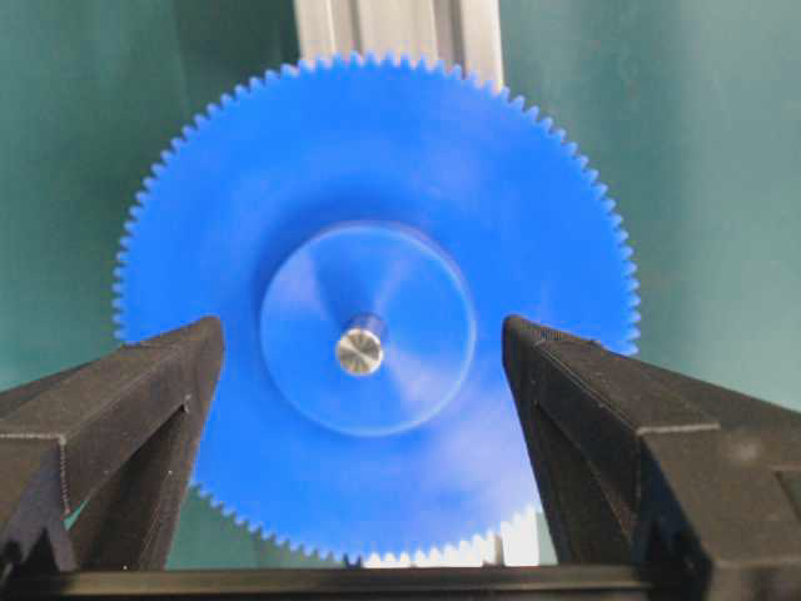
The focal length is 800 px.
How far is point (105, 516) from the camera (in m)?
0.12
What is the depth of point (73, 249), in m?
0.28
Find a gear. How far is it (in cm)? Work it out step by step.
Location: (363, 212)
Edges: (263, 79), (501, 521)
Apparent span = √((501 - 263)² + (521 - 79)²) = 502 px
Real span ≈ 14.4 cm
Distance = focal length · real span / apparent span = 800 · 14.4 / 502 = 22.9 cm
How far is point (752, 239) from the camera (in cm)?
26.1
